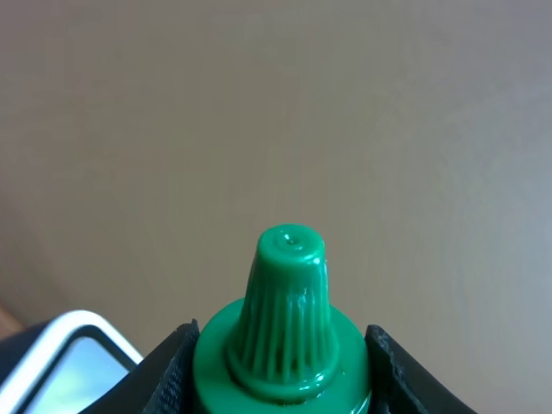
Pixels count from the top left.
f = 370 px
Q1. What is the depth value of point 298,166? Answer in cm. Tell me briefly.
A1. 23.3 cm, roughly.

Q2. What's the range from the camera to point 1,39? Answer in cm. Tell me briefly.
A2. Approximately 18.5 cm.

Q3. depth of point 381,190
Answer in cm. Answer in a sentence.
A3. It's about 24.8 cm away.

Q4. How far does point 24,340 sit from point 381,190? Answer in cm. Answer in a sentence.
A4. That's roughly 22.0 cm.

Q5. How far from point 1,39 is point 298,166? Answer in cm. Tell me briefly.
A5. Around 16.8 cm, point to point.

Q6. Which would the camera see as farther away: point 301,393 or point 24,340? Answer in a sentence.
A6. Point 24,340 is the more distant one.

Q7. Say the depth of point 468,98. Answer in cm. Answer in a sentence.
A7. That's 22.4 cm.

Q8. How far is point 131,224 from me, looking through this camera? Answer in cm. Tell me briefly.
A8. 24.0 cm, roughly.

